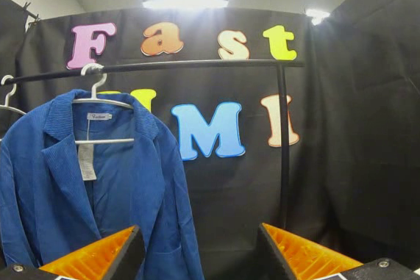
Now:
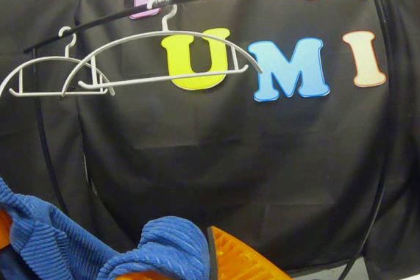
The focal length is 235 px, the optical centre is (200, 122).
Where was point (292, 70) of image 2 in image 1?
[210, 132]
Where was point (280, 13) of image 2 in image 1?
[205, 77]
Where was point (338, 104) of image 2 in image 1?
[253, 163]
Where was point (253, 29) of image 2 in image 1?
[178, 92]
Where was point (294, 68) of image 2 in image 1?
[213, 131]
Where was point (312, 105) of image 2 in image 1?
[229, 164]
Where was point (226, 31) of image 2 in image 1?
[152, 93]
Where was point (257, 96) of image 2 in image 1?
[176, 155]
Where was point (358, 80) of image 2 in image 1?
[272, 141]
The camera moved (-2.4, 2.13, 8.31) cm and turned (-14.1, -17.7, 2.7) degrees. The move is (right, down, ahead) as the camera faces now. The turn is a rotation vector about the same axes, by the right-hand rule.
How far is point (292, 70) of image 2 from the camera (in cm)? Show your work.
Match in image 1: (210, 132)
Lens distortion: too large to triangulate
Depth by eye ≈ 98.0 cm
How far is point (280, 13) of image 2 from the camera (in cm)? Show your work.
Match in image 1: (205, 77)
Lens distortion: too large to triangulate
Depth by eye ≈ 96.9 cm
